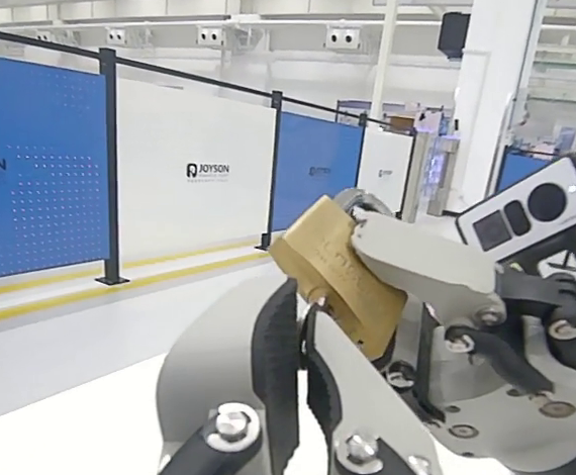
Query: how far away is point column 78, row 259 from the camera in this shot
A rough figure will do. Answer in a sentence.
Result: From the viewpoint of this photo, point column 78, row 259 is 2.5 meters away.
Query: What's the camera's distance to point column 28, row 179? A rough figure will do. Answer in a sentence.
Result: Point column 28, row 179 appears at a camera distance of 2.2 meters.
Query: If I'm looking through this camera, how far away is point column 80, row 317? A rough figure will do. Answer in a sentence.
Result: From where the picture was taken, point column 80, row 317 is about 2.1 meters away.
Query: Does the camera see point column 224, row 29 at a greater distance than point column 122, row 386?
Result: yes
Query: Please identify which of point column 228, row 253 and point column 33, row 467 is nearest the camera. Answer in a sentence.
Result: Between point column 228, row 253 and point column 33, row 467, the one more in the foreground is point column 33, row 467.
